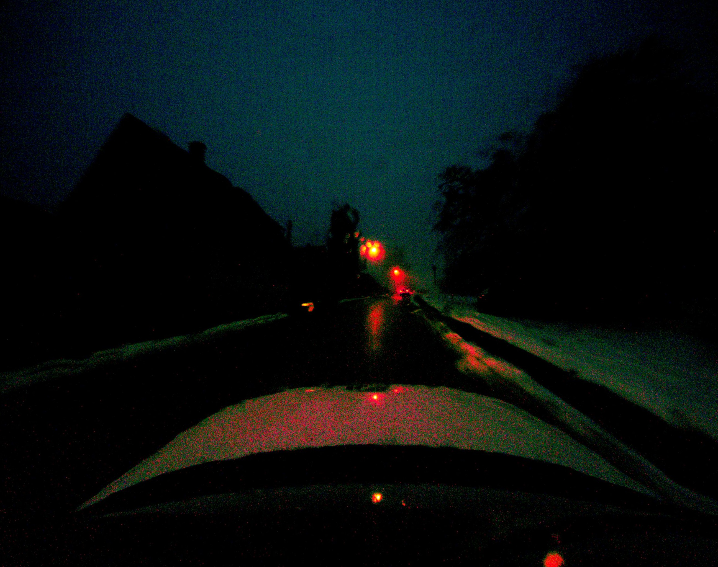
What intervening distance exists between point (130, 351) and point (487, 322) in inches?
376

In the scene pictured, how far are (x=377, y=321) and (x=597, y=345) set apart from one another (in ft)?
23.4

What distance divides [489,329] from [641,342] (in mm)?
3047

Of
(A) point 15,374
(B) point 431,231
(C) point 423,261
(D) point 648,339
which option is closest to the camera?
(A) point 15,374

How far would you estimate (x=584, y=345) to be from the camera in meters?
5.18

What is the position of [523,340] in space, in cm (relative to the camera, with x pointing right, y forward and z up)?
(348, 586, -127)

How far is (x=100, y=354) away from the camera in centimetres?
565

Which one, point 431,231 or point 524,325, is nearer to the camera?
point 524,325

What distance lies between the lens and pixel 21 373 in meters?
4.43

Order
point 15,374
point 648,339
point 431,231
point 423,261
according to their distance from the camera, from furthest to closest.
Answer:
point 423,261 → point 431,231 → point 648,339 → point 15,374

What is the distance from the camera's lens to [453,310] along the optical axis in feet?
41.7

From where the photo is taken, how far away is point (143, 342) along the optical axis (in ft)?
22.3

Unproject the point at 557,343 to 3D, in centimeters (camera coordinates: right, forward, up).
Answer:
(393, 546, -124)

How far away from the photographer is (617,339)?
614 centimetres

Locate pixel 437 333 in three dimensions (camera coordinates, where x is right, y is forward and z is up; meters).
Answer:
(2.09, 7.65, -1.46)

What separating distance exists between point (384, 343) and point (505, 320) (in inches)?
183

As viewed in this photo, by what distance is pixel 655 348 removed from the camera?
528 centimetres

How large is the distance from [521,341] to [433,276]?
37.1 ft

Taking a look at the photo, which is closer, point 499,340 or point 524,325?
point 499,340

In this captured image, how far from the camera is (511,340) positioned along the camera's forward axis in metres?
6.26

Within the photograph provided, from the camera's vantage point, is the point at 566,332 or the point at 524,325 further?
the point at 524,325

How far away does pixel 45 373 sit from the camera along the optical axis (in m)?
4.60

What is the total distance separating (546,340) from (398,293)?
4151cm
